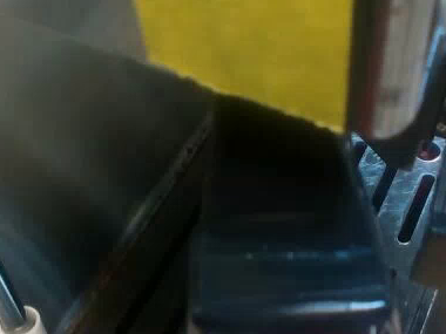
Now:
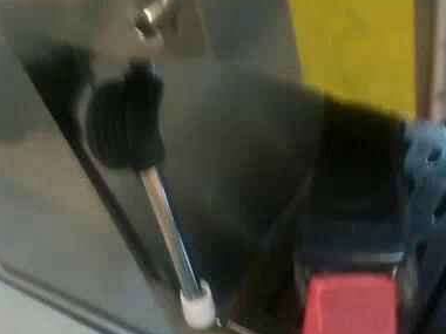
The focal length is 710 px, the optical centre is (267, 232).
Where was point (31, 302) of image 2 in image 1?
out of view
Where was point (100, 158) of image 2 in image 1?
out of view
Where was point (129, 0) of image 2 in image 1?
out of view
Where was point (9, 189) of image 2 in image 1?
out of view
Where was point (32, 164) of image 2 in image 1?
out of view
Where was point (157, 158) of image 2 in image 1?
out of view
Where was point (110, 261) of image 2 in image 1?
out of view
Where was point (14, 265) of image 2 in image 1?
out of view
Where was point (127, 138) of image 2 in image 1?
out of view
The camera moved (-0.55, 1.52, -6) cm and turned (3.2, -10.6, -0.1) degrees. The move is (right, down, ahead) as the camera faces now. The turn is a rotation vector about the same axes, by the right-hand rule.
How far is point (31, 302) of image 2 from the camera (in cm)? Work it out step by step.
Same point in image 1: out of view, so can't triangulate
Depth ≈ 35.1 cm
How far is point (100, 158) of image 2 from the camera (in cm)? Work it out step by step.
Same point in image 1: out of view, so can't triangulate
Depth ≈ 22.1 cm
